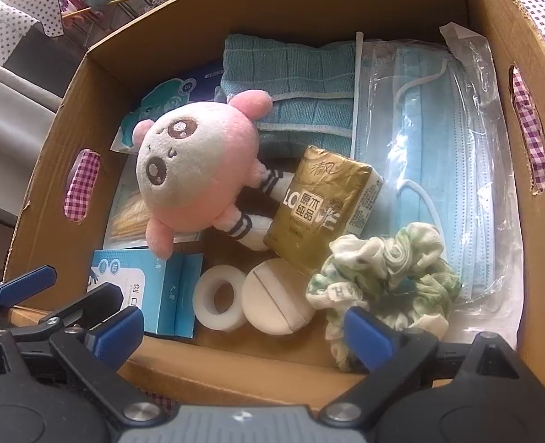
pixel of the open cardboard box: 283,11
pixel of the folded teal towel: 293,79
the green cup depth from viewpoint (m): Not found.
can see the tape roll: Yep.
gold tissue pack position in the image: 323,205
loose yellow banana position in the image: No loose yellow banana visible.
